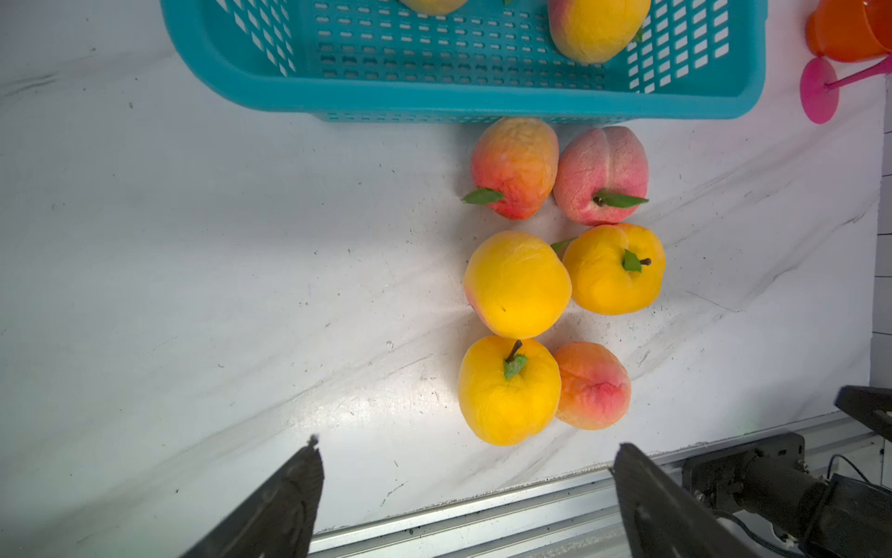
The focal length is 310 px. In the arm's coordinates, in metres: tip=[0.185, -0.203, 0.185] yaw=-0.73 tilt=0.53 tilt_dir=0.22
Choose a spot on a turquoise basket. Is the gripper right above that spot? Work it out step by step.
Turquoise basket: at (357, 61)
Going straight down, the gripper lands at: (391, 335)
Error right in the image: about -0.024 m
Error up in the image: about 0.197 m
Image right, in the arm's axes = (cos(yaw), sin(yaw)) = (cos(-0.73), sin(-0.73)) = (0.745, -0.667)
Image up, in the arm's axes = (-sin(yaw), cos(yaw)) = (0.667, 0.745)
Move = error right * image right + error up * image up = -0.024 * (0.745, -0.667) + 0.197 * (0.667, 0.745) = (0.114, 0.163) m
New position = tip + move = (0.185, -0.203) + (0.114, 0.163) = (0.299, -0.040) m
Distance to move = sqrt(0.114^2 + 0.163^2) = 0.199 m
Lined up (within 0.02 m)? 0.199 >= 0.02, so no
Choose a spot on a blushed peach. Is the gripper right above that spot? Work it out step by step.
Blushed peach: at (515, 156)
Going straight down, the gripper lands at: (391, 335)
Error right in the image: about 0.075 m
Error up in the image: about 0.121 m
Image right, in the arm's axes = (cos(yaw), sin(yaw)) = (cos(-0.73), sin(-0.73)) = (0.745, -0.667)
Image up, in the arm's axes = (-sin(yaw), cos(yaw)) = (0.667, 0.745)
Move = error right * image right + error up * image up = 0.075 * (0.745, -0.667) + 0.121 * (0.667, 0.745) = (0.137, 0.040) m
New position = tip + move = (0.185, -0.203) + (0.137, 0.040) = (0.322, -0.163) m
Distance to move = sqrt(0.137^2 + 0.040^2) = 0.143 m
Lined up (within 0.02 m)? 0.143 >= 0.02, so no
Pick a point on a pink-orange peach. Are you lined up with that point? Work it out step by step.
Pink-orange peach: at (596, 386)
Going straight down, the gripper lands at: (391, 335)
Error right in the image: about 0.143 m
Error up in the image: about -0.032 m
Image right, in the arm's axes = (cos(yaw), sin(yaw)) = (cos(-0.73), sin(-0.73)) = (0.745, -0.667)
Image up, in the arm's axes = (-sin(yaw), cos(yaw)) = (0.667, 0.745)
Move = error right * image right + error up * image up = 0.143 * (0.745, -0.667) + (-0.032) * (0.667, 0.745) = (0.085, -0.119) m
New position = tip + move = (0.185, -0.203) + (0.085, -0.119) = (0.270, -0.322) m
Distance to move = sqrt(0.085^2 + (-0.119)^2) = 0.146 m
Lined up (within 0.02 m)? 0.146 >= 0.02, so no
